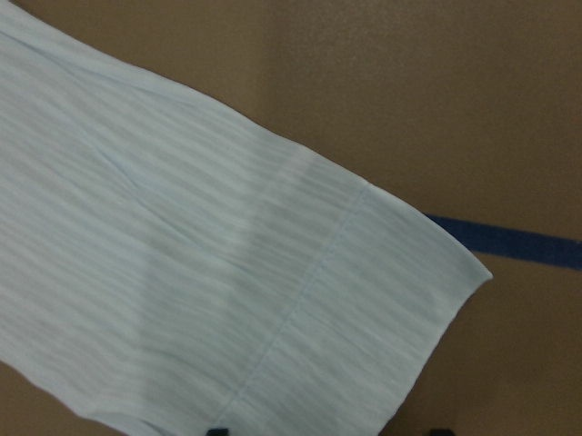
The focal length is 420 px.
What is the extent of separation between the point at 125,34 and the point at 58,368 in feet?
0.41

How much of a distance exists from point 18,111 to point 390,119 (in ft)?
0.44

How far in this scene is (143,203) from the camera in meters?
0.15

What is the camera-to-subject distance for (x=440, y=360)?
147mm

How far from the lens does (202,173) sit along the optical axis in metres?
0.15

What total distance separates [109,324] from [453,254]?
12.5 centimetres

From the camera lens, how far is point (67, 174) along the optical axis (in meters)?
0.15

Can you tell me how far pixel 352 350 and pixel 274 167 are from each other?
0.231 ft

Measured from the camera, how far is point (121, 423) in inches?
6.00

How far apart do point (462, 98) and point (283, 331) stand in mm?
103

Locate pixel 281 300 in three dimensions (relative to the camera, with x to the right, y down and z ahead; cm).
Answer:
(-0.4, 3.0, 15.0)

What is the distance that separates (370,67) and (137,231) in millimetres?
101

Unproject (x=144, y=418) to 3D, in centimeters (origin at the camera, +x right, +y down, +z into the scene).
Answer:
(-5.4, 7.3, 15.3)

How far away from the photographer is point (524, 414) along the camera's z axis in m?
0.15

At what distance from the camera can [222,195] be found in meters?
0.15

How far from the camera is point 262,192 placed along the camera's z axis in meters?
0.15

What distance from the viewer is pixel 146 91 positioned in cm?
15.1

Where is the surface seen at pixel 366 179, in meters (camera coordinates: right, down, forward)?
(0.026, -0.013, 0.148)
